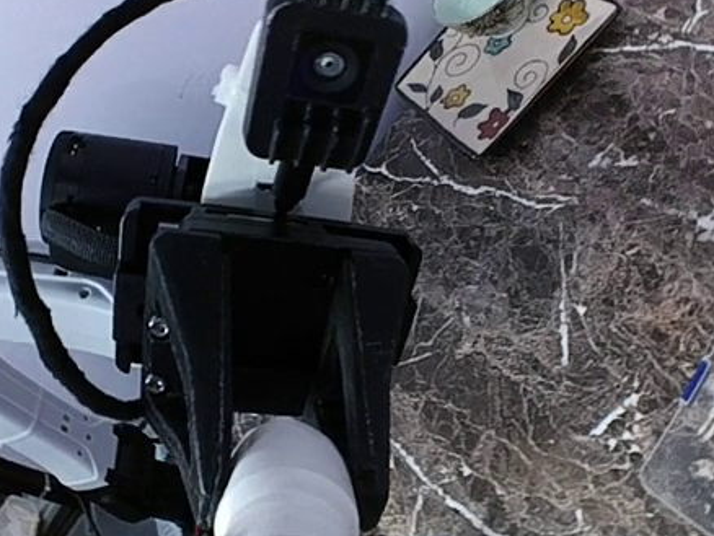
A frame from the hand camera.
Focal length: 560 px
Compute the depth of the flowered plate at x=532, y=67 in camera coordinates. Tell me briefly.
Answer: It's roughly 0.505 m from the lens.
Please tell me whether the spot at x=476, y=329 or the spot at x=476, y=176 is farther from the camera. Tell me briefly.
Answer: The spot at x=476, y=176 is further.
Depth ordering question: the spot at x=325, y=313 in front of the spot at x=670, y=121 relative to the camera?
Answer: Yes
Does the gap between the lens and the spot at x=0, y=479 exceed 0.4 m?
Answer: Yes
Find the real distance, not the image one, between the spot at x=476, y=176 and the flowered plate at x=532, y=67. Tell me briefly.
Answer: The distance is about 0.125 m.
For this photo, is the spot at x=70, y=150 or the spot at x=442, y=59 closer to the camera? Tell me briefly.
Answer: The spot at x=70, y=150 is in front.
